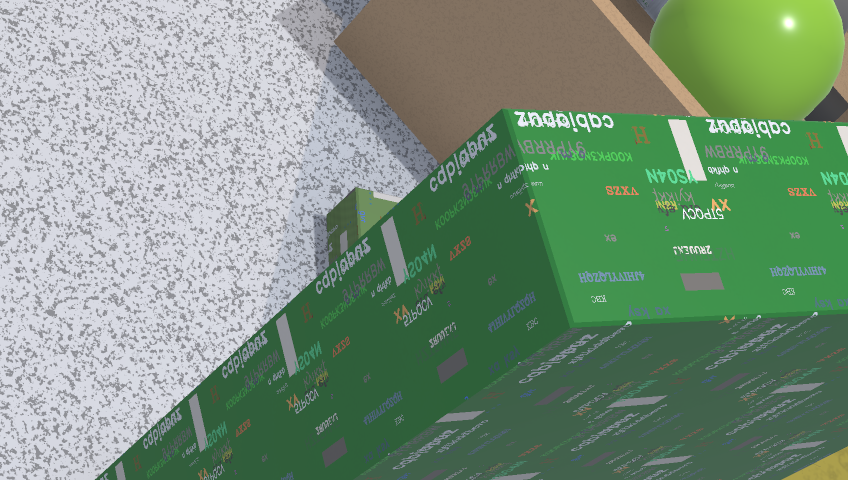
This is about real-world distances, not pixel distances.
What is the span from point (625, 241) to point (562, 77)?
12.03 inches

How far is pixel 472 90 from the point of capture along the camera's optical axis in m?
0.707

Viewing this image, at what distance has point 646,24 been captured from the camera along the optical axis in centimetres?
84.7

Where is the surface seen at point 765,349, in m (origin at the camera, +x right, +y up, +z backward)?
(0.082, -0.026, -0.417)

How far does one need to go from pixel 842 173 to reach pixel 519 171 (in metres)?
0.100

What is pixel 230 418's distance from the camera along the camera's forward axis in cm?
48.2

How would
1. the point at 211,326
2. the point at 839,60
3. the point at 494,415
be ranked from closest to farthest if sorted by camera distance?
the point at 494,415 → the point at 211,326 → the point at 839,60

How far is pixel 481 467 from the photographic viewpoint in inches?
17.84

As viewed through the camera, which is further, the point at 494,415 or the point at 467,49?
the point at 467,49

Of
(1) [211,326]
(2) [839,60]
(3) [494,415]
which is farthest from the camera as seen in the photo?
(2) [839,60]

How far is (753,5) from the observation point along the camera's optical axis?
26.63 inches

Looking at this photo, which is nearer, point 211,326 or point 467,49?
point 211,326

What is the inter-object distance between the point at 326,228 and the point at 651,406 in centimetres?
27.5

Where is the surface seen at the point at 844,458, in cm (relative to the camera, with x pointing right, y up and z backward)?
(19.1, -9.9, -78.7)

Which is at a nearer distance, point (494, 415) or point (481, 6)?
point (494, 415)

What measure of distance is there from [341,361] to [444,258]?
52mm

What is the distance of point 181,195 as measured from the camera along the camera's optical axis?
66.4 centimetres

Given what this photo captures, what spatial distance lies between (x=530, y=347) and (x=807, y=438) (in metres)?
0.190

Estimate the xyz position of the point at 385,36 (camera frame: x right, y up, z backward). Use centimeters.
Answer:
(-1.6, 8.5, -72.0)

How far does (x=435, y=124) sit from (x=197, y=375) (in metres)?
0.163

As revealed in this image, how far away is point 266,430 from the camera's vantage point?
465mm

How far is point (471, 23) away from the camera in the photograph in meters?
0.689

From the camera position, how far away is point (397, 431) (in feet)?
1.354
